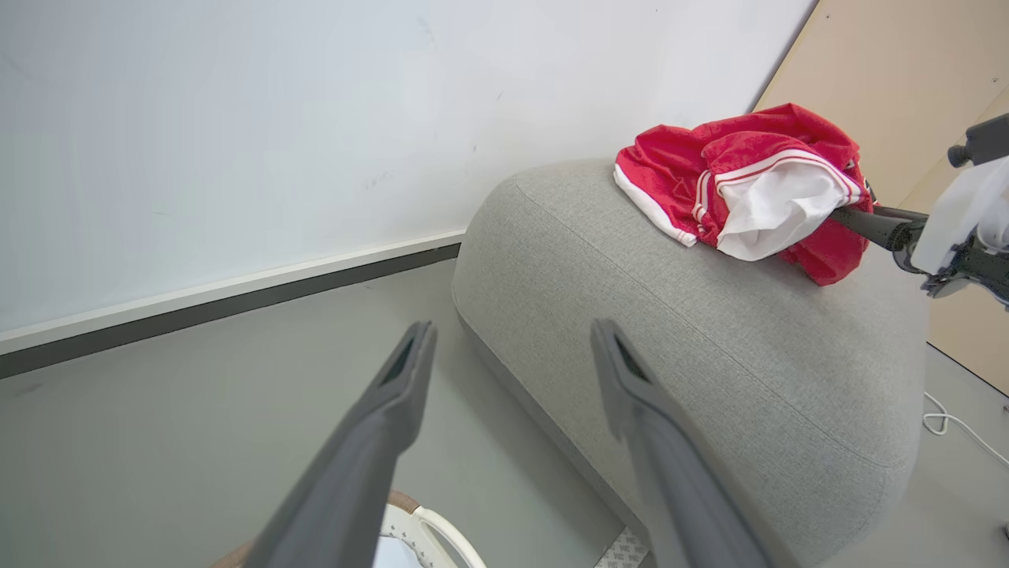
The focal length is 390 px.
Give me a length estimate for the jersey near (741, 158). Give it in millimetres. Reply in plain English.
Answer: The maximum extent of the jersey near (741, 158) is roughly 269 millimetres.
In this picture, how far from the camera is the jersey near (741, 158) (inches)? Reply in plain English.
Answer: Seen from the camera, the jersey near (741, 158) lies at a depth of 16.3 inches.
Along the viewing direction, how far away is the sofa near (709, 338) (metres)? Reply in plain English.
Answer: Along the camera's viewing axis, the sofa near (709, 338) is 0.363 metres out.
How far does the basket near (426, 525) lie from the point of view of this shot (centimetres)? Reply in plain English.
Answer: The range from the camera to the basket near (426, 525) is 35.4 centimetres.
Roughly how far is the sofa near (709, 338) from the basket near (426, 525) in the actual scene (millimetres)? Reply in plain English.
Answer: The vector from the sofa near (709, 338) to the basket near (426, 525) has a length of 317 millimetres.
